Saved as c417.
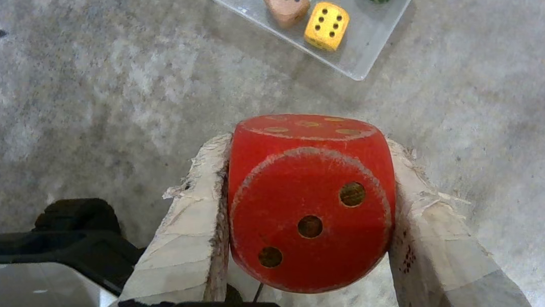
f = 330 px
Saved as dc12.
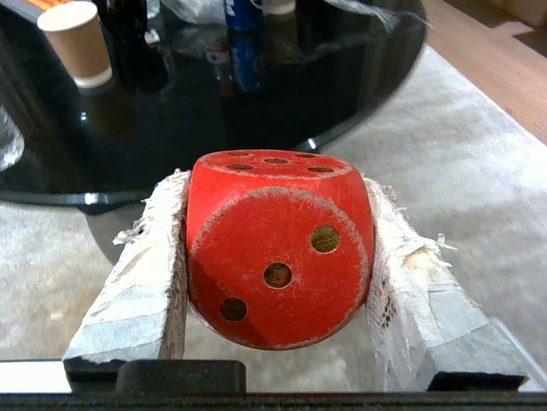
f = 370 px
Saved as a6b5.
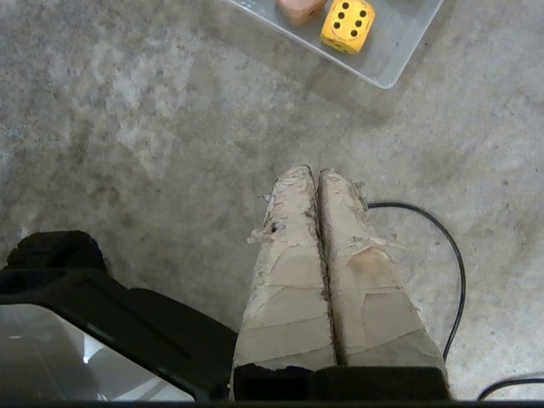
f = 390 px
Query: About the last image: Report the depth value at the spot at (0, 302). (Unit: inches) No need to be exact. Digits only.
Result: 12
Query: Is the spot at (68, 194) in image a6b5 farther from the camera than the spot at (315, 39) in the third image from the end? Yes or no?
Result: yes
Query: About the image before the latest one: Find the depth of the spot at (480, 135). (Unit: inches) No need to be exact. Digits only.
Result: 43
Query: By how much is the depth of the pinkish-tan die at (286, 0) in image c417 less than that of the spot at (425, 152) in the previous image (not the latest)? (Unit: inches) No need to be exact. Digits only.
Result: 24
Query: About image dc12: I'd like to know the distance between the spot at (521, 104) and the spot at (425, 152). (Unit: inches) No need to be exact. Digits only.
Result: 16
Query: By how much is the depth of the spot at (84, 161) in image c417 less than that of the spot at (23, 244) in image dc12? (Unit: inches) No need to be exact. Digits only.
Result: 13
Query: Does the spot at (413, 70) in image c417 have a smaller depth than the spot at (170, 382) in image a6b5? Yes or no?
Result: no
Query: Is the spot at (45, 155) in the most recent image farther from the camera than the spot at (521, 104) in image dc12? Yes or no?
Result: no
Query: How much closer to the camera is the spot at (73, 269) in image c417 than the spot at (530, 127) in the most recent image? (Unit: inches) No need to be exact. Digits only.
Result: 7
